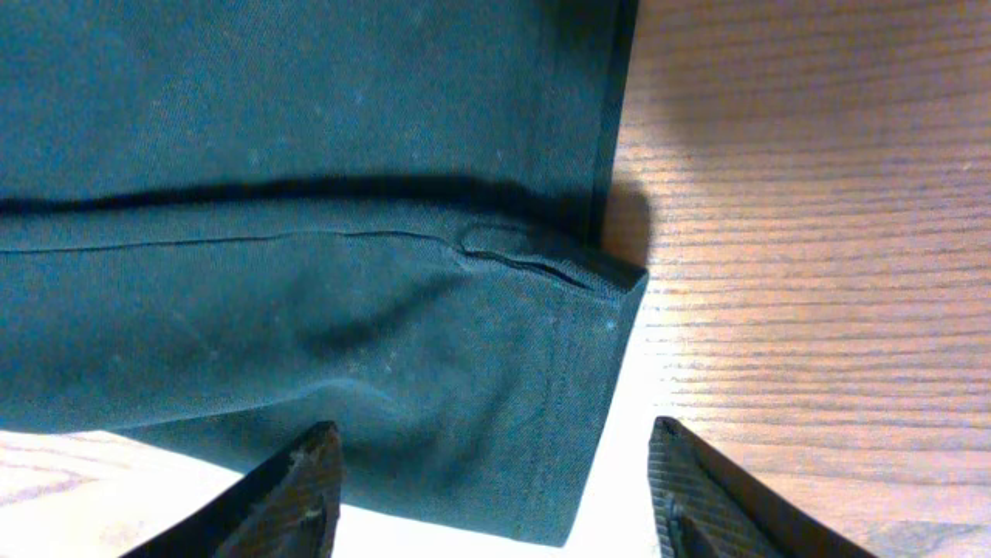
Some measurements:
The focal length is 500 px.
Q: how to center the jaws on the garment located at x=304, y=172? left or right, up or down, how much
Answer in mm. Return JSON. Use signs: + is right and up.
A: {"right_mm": -61, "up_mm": 34}
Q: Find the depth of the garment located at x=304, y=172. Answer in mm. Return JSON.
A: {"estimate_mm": 163}
